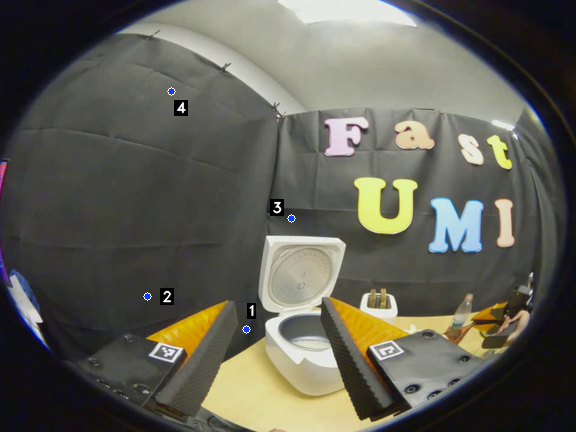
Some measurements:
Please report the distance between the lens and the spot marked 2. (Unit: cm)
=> 53.8 cm
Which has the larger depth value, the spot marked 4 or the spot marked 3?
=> The spot marked 3
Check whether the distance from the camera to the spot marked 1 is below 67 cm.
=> No
